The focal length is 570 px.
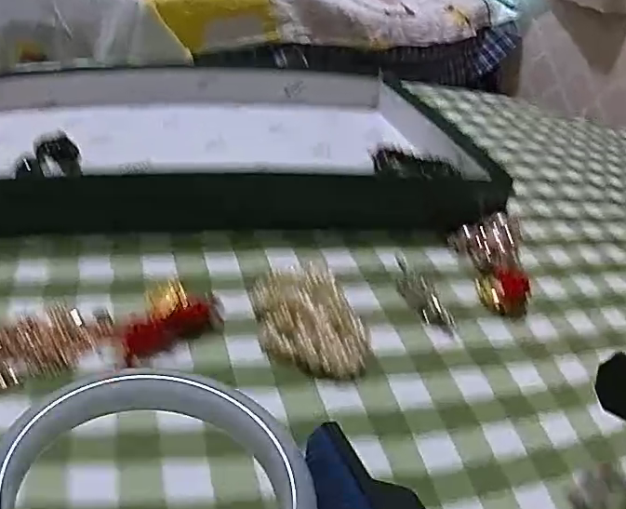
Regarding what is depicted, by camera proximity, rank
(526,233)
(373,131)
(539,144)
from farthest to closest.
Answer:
(539,144) > (373,131) > (526,233)

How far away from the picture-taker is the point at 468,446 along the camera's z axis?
7.50 inches

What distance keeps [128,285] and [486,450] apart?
161mm

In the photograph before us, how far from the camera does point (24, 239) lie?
25.4 cm

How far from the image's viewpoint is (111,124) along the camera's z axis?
0.392m

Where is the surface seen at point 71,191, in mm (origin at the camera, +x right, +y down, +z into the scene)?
(-110, -30, 246)

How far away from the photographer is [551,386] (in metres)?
0.225

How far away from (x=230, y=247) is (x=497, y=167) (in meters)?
0.168

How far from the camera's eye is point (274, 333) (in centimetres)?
21.3

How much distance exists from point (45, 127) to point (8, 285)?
197mm

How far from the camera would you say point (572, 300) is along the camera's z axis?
0.284m

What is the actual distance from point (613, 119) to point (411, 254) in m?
1.681

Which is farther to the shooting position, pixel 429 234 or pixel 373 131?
pixel 373 131

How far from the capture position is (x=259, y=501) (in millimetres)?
158

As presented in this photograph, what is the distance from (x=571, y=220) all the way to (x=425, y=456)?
9.99 inches

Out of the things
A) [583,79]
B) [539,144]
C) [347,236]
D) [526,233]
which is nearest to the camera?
[347,236]

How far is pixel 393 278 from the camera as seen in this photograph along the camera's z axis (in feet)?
0.897

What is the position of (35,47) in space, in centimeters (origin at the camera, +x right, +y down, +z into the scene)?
(-36.8, -29.8, 69.3)

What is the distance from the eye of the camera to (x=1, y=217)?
0.244m

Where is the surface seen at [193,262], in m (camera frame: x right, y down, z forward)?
(-0.054, 0.004, 0.258)

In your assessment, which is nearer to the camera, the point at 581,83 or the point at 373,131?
the point at 373,131

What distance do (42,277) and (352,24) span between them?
2.721 ft
